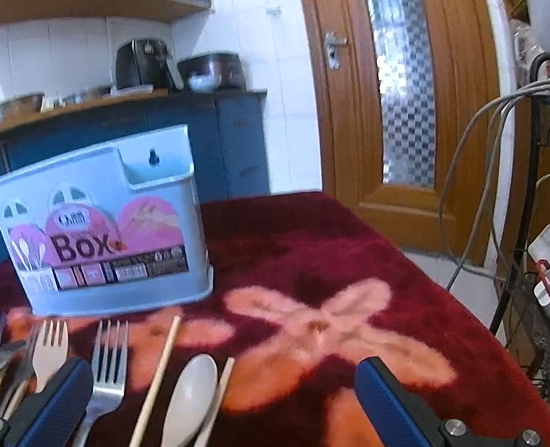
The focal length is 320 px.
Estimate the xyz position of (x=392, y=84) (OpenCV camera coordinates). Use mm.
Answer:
(549, -638, 1288)

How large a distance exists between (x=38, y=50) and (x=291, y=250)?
4.473 feet

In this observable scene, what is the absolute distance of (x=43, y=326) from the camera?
0.188 m

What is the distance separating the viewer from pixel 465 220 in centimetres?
133.1

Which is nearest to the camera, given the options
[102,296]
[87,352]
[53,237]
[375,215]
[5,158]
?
[87,352]

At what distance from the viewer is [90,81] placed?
118.0cm

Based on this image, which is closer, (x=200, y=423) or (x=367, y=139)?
(x=200, y=423)

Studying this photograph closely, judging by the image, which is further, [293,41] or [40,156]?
[293,41]

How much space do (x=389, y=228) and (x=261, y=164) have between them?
0.721 metres

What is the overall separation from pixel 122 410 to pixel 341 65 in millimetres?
1528

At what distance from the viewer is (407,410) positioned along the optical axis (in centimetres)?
7.3

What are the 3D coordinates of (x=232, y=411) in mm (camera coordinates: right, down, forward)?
(-19, 96, 141)

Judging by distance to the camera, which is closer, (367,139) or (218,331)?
(218,331)

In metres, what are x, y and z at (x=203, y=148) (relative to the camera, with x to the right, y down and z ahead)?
(-0.268, -0.296, 1.195)

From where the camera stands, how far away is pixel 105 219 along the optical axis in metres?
0.220

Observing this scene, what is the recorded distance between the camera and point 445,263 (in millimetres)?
1396

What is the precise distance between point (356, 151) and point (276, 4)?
2.773ft

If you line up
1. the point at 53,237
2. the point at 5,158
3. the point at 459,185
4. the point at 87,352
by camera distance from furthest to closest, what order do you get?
the point at 459,185, the point at 5,158, the point at 53,237, the point at 87,352

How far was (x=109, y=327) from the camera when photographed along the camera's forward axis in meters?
0.217

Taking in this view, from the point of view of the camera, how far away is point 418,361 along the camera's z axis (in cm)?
16.4

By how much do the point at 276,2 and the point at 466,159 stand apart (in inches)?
45.23

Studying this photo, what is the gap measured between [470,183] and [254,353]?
1.450 m

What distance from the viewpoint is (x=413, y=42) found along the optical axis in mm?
1167
